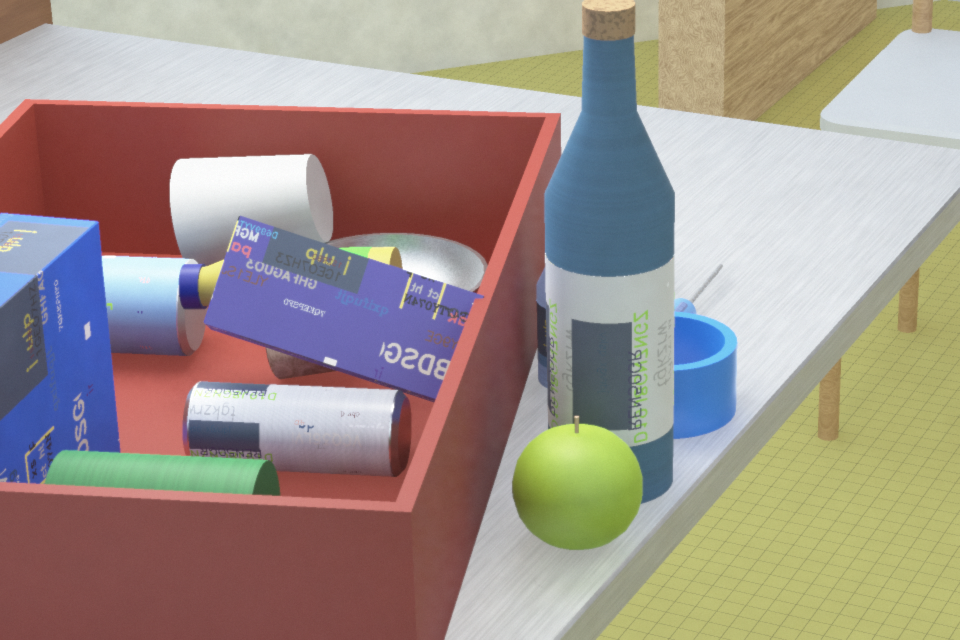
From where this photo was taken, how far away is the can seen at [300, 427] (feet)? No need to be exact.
In this image, the depth of the can seen at [300, 427] is roughly 5 feet.

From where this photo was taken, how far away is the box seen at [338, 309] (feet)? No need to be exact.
In this image, the depth of the box seen at [338, 309] is roughly 5 feet.

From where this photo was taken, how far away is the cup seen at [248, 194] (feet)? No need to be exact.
In this image, the depth of the cup seen at [248, 194] is roughly 6 feet.

